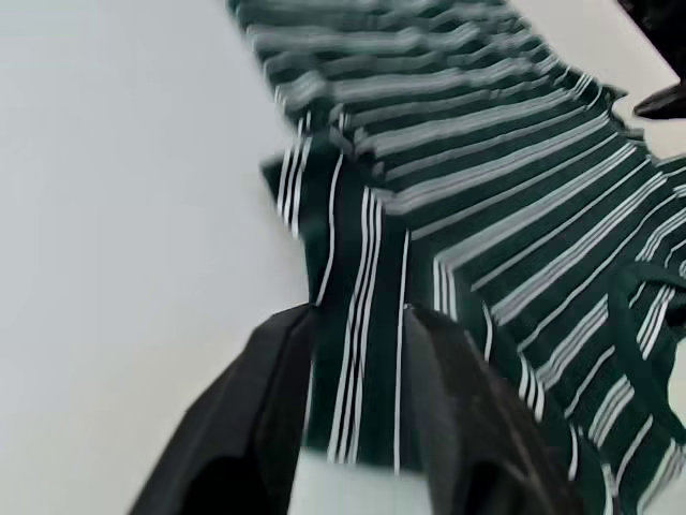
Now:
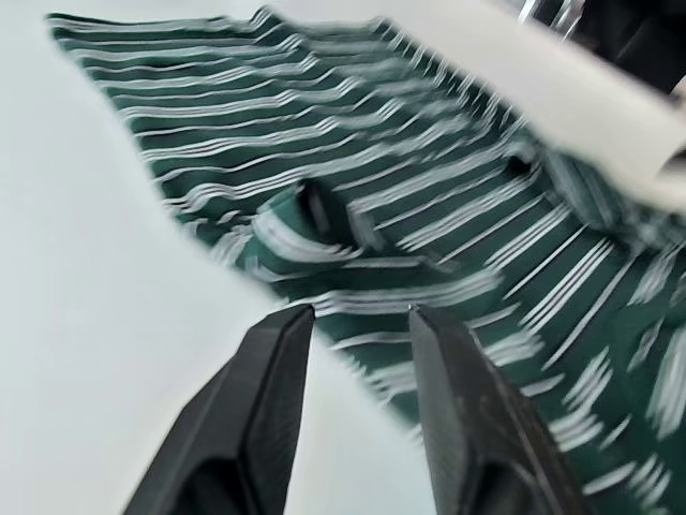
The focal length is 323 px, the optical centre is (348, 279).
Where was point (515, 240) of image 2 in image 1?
[551, 191]
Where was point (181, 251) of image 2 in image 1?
[283, 143]
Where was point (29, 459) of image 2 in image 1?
[178, 298]
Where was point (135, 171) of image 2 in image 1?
[231, 50]
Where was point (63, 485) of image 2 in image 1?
[210, 322]
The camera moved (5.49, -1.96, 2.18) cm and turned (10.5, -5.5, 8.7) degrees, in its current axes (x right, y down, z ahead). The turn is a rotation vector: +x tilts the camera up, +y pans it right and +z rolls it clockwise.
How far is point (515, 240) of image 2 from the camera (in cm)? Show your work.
Same point in image 1: (551, 191)
Lens distortion: small
Corrected for the turn = (551, 191) rotated by (-10.5, 5.5, -8.7) degrees = (575, 216)
Shift in x = 575 - 515 = 60 px
Pixels from centre = 575 - 348 = 227 px
Depth = (focal length · move right - pixels from centre · move ahead) / shift = (323 · 5.49 - 227 · 2.18) / 60 = (1773.27 - 494.86) / 60 = 1278.41 / 60 = 21.3 cm
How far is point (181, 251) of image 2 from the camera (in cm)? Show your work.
Same point in image 1: (283, 143)
Lens distortion: small
Corrected for the turn = (283, 143) rotated by (-10.5, 5.5, -8.7) degrees = (303, 218)
Shift in x = 303 - 181 = 122 px
Pixels from centre = 303 - 348 = -45 px
Depth = (focal length · move right - pixels from centre · move ahead) / shift = (323 · 5.49 - (-45) · 2.18) / 122 = (1773.27 - (-98.1)) / 122 = 1871.37 / 122 = 15.3 cm
